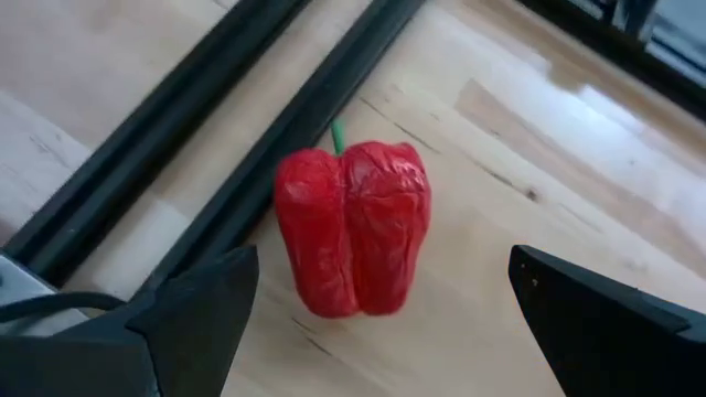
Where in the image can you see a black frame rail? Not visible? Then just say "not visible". (296, 129)
